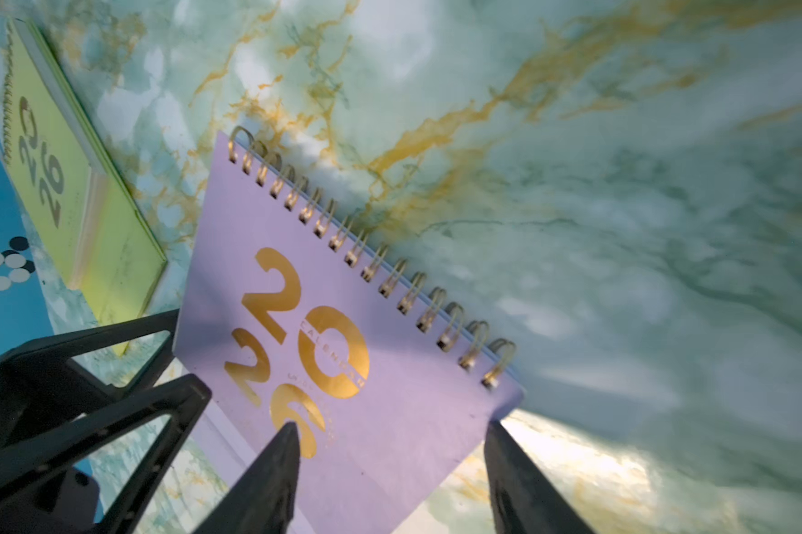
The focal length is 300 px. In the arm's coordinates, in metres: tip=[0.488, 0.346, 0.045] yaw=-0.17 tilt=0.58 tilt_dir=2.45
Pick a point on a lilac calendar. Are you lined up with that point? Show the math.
Lilac calendar: pixel (354, 376)
Going straight down, the gripper lands at: (409, 407)
Offset right in the image ~ -0.024 m
Offset up in the image ~ 0.005 m
Image right, in the arm's axes = (cos(yaw), sin(yaw)) = (cos(-0.17), sin(-0.17)) = (0.986, -0.169)
Image up, in the arm's axes = (-sin(yaw), cos(yaw)) = (0.169, 0.986)
Move = offset right * image right + offset up * image up = -0.024 * (0.986, -0.169) + 0.005 * (0.169, 0.986) = (-0.023, 0.009) m
Target = tip + move = (0.488, 0.346) + (-0.023, 0.009) = (0.465, 0.355) m
Distance to move = sqrt((-0.023)**2 + 0.009**2) = 0.025 m
Lined up (within 0.02 m)? 0.025 >= 0.02, so no
